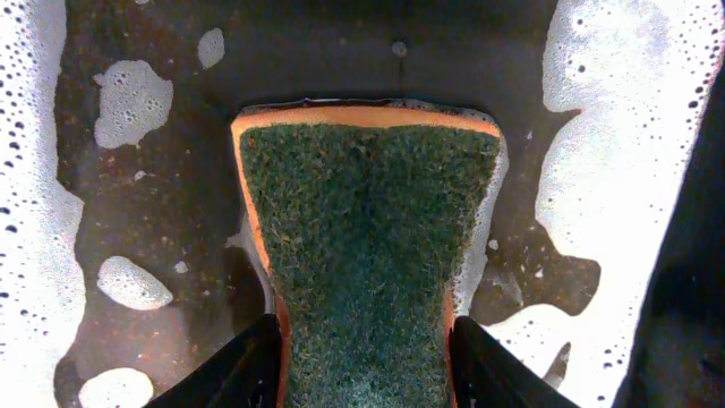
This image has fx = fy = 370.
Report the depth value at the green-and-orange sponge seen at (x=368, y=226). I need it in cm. 7.6 cm.
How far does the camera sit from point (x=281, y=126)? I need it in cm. 7.1 cm.
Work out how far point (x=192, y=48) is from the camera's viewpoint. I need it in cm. 8.3 cm.
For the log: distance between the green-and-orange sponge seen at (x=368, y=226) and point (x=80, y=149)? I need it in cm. 6.9 cm.
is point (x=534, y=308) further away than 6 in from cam Nope.
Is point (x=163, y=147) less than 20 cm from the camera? Yep.
